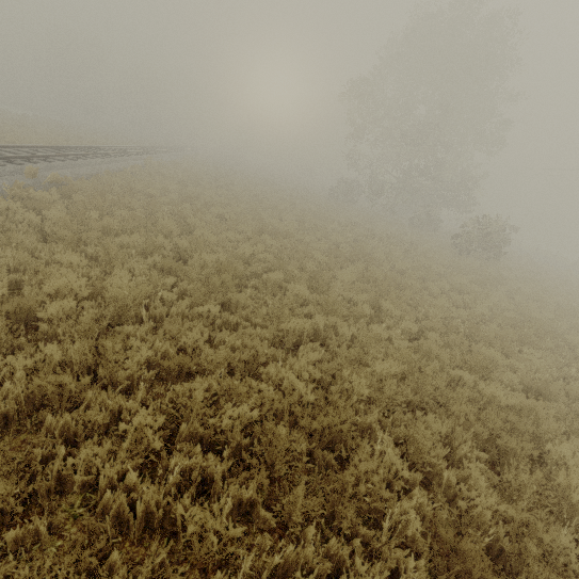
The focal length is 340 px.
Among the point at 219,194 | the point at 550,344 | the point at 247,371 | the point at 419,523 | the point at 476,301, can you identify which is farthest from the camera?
the point at 219,194

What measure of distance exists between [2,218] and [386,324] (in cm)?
969

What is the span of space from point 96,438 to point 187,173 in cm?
2422

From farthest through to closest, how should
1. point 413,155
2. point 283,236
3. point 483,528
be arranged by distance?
point 413,155 > point 283,236 > point 483,528

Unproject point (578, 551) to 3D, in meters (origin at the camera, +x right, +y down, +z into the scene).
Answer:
(3.24, 2.93, 4.08)

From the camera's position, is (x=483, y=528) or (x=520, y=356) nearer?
(x=483, y=528)

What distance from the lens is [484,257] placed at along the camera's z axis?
22.5 metres

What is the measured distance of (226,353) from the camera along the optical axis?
18.0 feet

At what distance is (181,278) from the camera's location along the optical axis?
7899mm

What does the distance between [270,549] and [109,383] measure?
284 cm

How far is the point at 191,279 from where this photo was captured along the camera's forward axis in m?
7.83

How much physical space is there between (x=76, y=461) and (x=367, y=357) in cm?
515

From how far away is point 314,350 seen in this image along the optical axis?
683 centimetres

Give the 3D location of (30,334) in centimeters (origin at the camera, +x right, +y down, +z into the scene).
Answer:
(-397, 68, 513)

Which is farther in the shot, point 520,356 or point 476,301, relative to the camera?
point 476,301

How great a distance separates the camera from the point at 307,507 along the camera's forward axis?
11.8ft

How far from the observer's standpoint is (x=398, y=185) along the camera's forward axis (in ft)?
106

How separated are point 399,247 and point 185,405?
1695 centimetres

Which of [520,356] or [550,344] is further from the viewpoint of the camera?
[550,344]

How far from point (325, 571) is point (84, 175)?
1693 cm

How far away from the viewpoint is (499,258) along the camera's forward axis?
22.9 m

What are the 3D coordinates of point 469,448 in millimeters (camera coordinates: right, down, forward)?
(2701, 2375, 5337)
